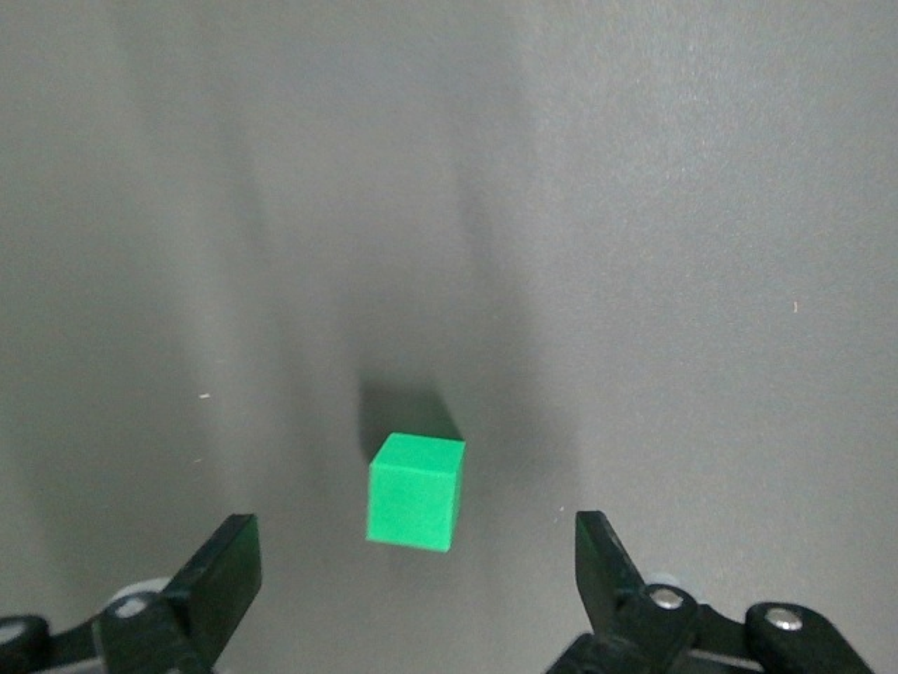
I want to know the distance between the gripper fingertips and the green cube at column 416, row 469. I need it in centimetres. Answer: ~5.7 cm
